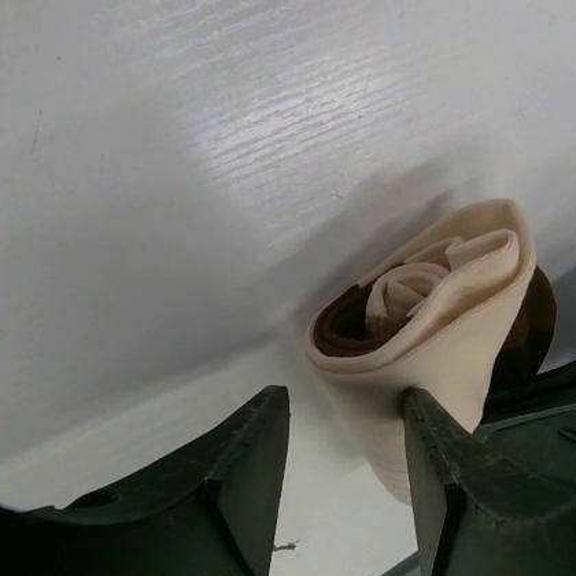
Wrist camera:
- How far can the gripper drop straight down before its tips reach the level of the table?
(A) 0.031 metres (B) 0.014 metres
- (A) 0.031 metres
